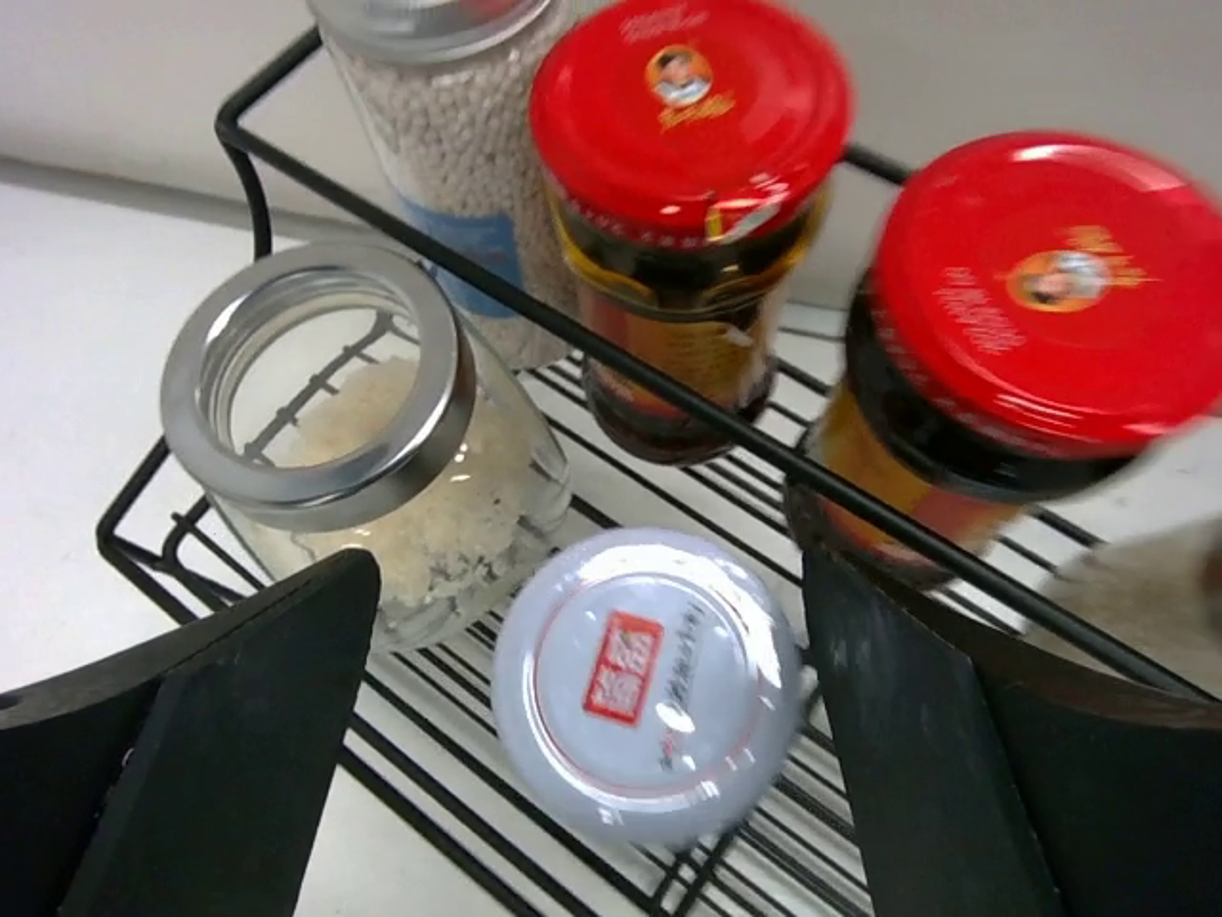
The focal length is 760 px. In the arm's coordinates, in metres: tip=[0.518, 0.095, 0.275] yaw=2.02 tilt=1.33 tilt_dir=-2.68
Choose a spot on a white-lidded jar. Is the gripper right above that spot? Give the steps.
White-lidded jar: at (646, 692)
Spot straight below the gripper: (590, 568)
Gap right in the picture ≈ 0.011 m
Gap up in the picture ≈ -0.024 m
Picture right, in the arm's axes = (cos(yaw), sin(yaw)) = (cos(2.02), sin(2.02)) = (-0.434, 0.901)
Picture up, in the arm's axes = (-sin(yaw), cos(yaw)) = (-0.901, -0.434)
Move = gap right * picture right + gap up * picture up = 0.011 * (-0.434, 0.901) + (-0.024) * (-0.901, -0.434) = (0.017, 0.020) m
Goal = tip + move = (0.518, 0.095) + (0.017, 0.020) = (0.535, 0.115) m
Distance to move = sqrt(0.017^2 + 0.020^2) = 0.026 m
Lined up (within 0.02 m)? 0.026 >= 0.02, so no
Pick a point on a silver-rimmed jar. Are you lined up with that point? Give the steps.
Silver-rimmed jar: at (346, 463)
Spot straight below the gripper: (590, 568)
Gap right in the picture ≈ -0.052 m
Gap up in the picture ≈ 0.022 m
Picture right, in the arm's axes = (cos(yaw), sin(yaw)) = (cos(2.02), sin(2.02)) = (-0.434, 0.901)
Picture up, in the arm's axes = (-sin(yaw), cos(yaw)) = (-0.901, -0.434)
Move = gap right * picture right + gap up * picture up = -0.052 * (-0.434, 0.901) + 0.022 * (-0.901, -0.434) = (0.003, -0.056) m
Goal = tip + move = (0.518, 0.095) + (0.003, -0.056) = (0.521, 0.039) m
Distance to move = sqrt(0.003^2 + (-0.056)^2) = 0.056 m
Lined up (within 0.02 m)? 0.056 >= 0.02, so no
